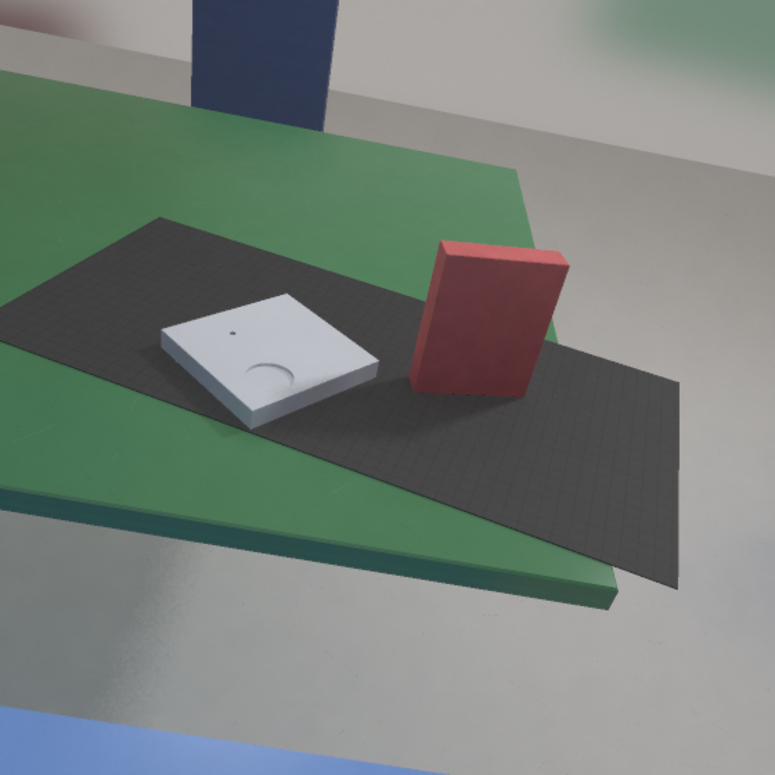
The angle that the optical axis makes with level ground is 35°.
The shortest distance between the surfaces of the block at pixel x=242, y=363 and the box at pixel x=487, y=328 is 0.04 m.
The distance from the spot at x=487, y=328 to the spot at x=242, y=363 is 0.24 m.
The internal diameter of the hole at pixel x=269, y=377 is 0.05 m.
